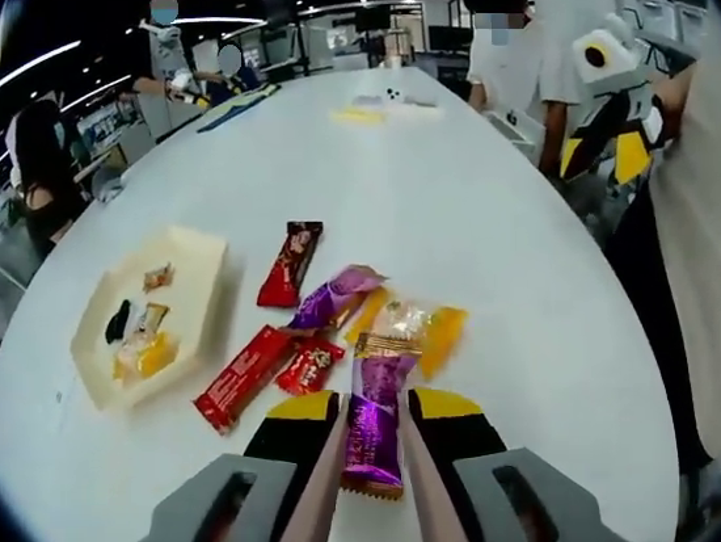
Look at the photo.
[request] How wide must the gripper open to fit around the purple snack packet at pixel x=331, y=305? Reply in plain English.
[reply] Best guess: 3.0cm.
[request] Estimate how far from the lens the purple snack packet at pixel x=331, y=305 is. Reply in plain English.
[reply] 18.9cm.
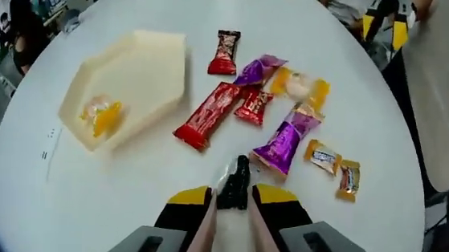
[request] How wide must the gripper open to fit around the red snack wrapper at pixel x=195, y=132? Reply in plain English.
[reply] Best guess: 2.8cm.
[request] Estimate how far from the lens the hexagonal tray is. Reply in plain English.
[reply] 22.6cm.
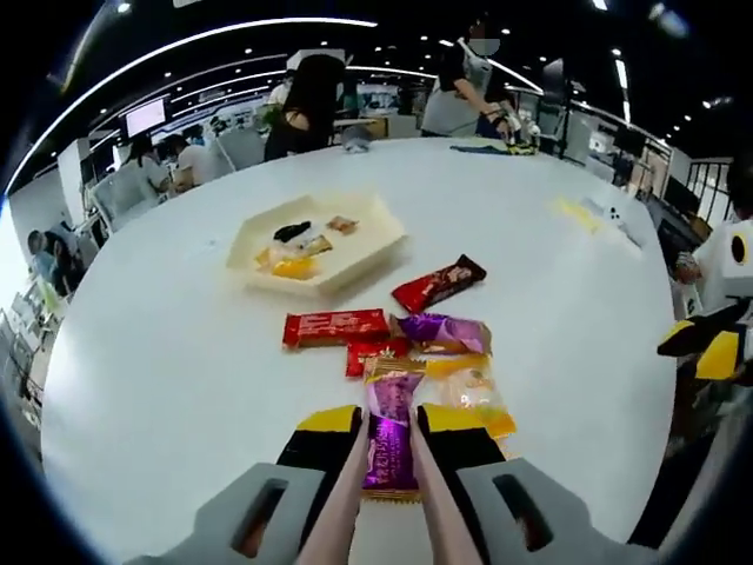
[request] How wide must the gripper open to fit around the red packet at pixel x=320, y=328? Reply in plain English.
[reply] Best guess: 2.6cm.
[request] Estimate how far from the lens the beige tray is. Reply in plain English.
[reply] 20.9cm.
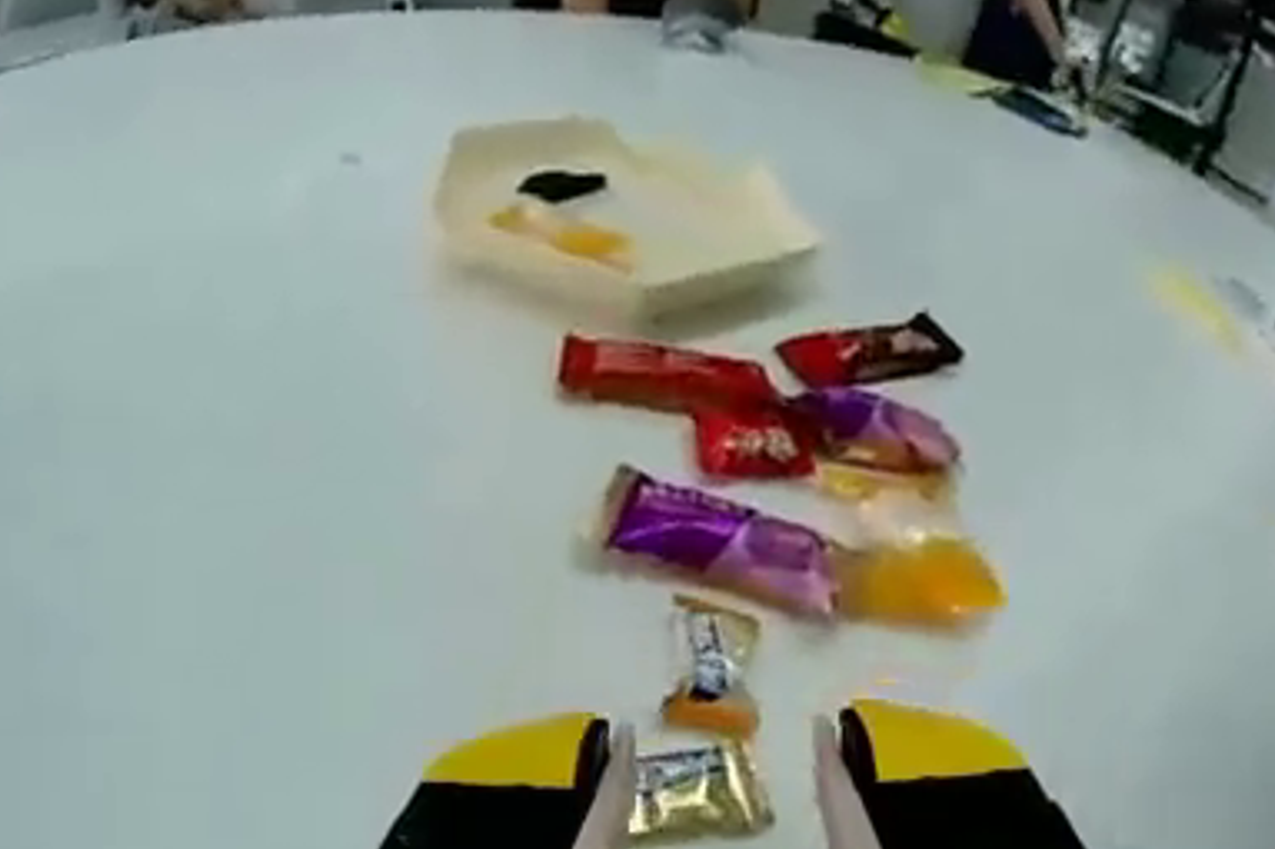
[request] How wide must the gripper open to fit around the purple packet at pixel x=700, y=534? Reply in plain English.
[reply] Best guess: 2.5cm.
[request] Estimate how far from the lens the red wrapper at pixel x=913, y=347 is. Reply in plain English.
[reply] 33.5cm.
